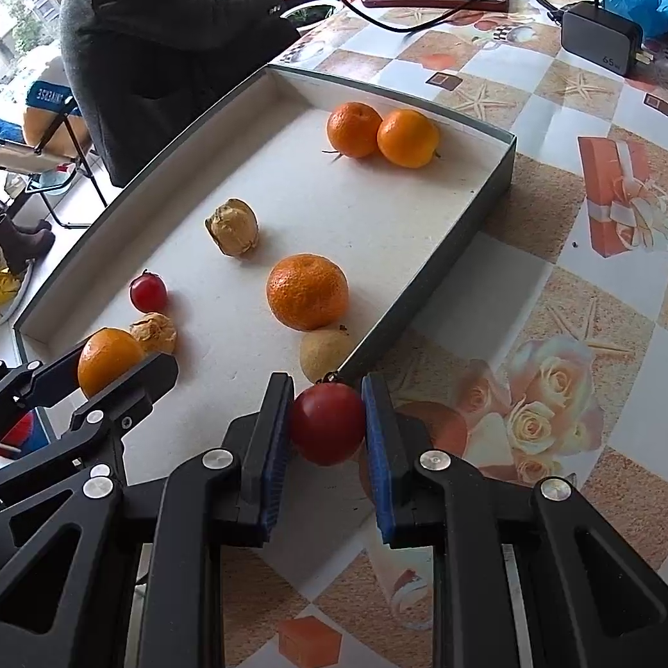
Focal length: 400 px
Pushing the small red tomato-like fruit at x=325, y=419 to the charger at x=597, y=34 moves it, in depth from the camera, farther
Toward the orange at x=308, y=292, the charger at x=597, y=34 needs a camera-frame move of 21.9cm to the left, 19.9cm down and 4.0cm back.
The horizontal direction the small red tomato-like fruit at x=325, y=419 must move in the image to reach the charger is right.
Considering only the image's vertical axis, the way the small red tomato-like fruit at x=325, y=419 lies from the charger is down.
